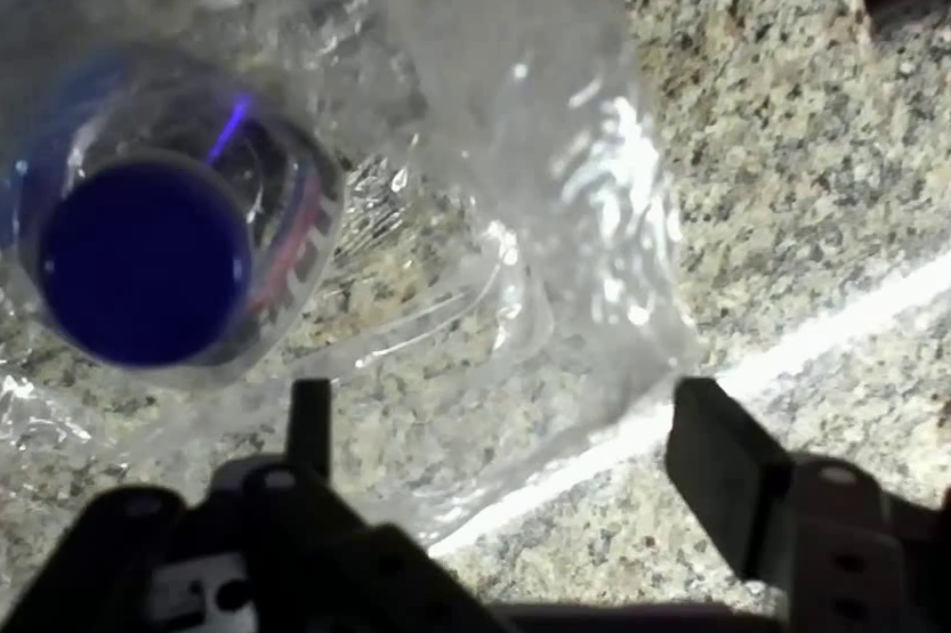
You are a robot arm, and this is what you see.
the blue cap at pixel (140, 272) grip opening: 1.2 inches.
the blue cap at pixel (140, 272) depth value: 4.8 inches.
